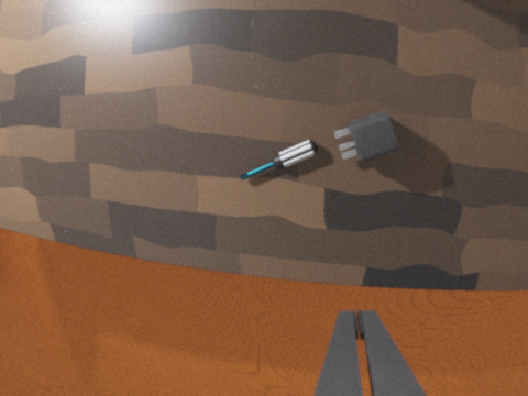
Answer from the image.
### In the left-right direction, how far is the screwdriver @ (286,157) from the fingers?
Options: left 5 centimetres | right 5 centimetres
left 5 centimetres

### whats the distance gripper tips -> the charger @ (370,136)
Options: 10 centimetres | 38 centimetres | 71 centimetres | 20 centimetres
20 centimetres

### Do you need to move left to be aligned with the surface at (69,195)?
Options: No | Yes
Yes

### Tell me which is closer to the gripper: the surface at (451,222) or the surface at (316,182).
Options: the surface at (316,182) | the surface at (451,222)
the surface at (316,182)

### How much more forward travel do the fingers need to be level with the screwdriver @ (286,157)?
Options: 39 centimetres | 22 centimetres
22 centimetres

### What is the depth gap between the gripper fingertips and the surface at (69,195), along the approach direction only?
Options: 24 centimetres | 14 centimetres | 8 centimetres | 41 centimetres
24 centimetres

